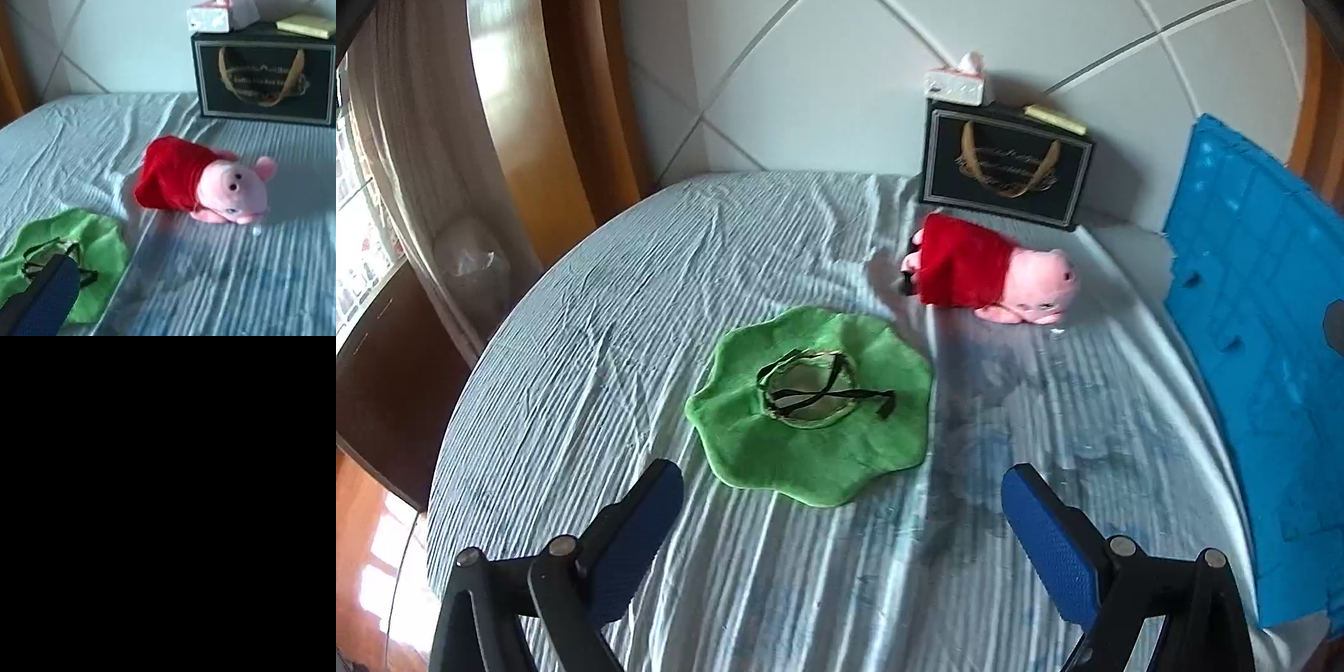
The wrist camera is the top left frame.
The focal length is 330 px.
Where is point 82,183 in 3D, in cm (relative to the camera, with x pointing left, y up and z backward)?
(15.5, -2.7, -58.5)

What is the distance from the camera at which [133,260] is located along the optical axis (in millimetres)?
422

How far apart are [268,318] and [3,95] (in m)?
0.929

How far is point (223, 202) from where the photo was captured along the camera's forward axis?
387mm

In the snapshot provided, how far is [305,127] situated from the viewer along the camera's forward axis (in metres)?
0.588

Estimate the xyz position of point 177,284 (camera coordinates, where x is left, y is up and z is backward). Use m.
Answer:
(-0.009, -0.141, -0.384)

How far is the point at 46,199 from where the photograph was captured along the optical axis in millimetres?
567

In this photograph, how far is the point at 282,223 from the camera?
0.424 meters

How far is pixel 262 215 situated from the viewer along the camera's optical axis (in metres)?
0.410

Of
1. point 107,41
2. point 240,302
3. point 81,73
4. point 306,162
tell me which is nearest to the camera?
point 240,302

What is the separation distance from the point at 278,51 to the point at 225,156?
0.225 m

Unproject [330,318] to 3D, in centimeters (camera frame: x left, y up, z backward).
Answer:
(-16.9, -16.6, -30.1)

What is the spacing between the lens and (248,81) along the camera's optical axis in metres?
0.585

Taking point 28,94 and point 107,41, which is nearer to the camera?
point 107,41

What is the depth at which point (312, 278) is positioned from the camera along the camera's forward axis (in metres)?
0.346

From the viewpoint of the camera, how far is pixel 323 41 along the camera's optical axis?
1.572ft

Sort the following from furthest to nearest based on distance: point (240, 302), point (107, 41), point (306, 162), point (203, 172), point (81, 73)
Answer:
point (81, 73) → point (107, 41) → point (306, 162) → point (203, 172) → point (240, 302)

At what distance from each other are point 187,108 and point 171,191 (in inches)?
12.92

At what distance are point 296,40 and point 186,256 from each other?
0.390 m

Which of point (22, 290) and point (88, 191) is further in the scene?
point (88, 191)

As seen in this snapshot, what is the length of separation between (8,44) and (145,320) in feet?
2.726

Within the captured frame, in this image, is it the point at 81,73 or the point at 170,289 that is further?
the point at 81,73

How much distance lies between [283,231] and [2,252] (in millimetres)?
430
